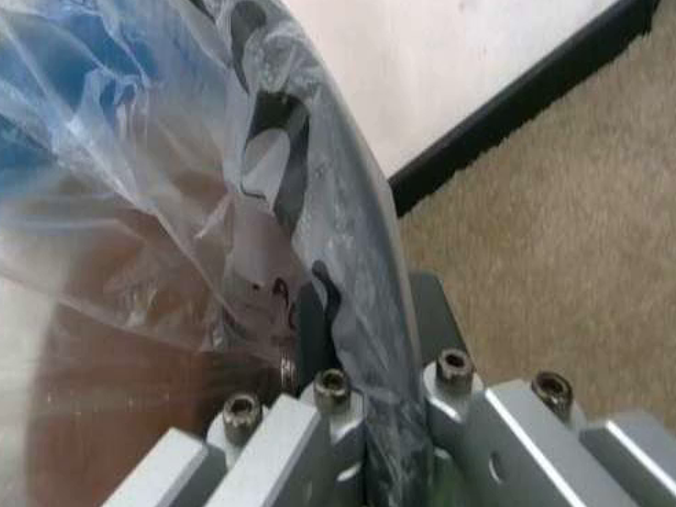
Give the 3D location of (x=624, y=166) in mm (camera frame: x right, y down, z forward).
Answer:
(287, -65, 468)

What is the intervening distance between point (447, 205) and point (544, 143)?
4.51 inches

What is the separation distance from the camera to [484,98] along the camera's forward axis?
49.5 cm

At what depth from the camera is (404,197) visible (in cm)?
53.1

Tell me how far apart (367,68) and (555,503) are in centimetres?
39.9

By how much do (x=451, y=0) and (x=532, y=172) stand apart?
174 millimetres

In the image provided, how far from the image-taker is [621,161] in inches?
18.55

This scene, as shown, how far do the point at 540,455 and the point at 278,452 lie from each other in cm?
4.1

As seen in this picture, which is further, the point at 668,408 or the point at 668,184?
the point at 668,184

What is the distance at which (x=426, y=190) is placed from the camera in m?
0.537

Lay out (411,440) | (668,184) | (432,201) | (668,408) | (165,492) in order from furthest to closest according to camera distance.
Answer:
(432,201) > (668,184) > (668,408) > (411,440) > (165,492)

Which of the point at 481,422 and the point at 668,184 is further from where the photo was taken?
the point at 668,184

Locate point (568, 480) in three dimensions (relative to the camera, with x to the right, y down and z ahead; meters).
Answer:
(0.033, 0.024, 0.066)

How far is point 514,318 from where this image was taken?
457 millimetres

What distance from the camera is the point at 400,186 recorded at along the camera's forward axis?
1.704 feet

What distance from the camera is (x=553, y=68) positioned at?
0.492 metres

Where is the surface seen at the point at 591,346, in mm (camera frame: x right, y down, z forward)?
(229, 64, 419)

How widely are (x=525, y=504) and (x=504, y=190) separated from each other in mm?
472

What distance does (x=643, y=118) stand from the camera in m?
0.478

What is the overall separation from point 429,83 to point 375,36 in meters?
0.076

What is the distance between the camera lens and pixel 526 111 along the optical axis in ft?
1.689

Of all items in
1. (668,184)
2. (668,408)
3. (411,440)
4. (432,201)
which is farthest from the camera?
(432,201)
